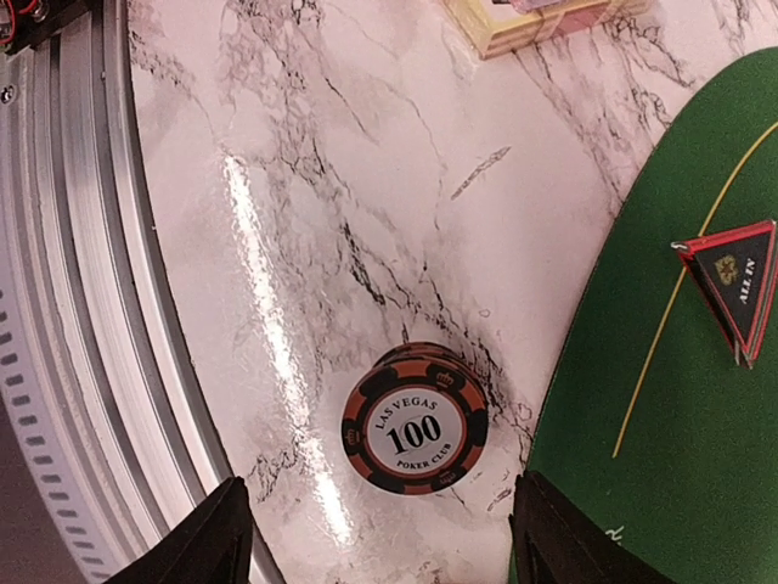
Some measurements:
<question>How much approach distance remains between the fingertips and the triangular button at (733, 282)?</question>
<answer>Ignoring sideways offset, the triangular button at (733, 282) is ahead of the fingertips along the approach axis by 5.5 centimeters.</answer>
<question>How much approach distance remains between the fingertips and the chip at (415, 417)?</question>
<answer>Ignoring sideways offset, the chip at (415, 417) is ahead of the fingertips along the approach axis by 1.9 centimeters.</answer>
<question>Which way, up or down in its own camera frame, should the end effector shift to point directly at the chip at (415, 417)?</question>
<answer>Per the wrist feed, pointing the jaws at the chip at (415, 417) needs a move up.</answer>
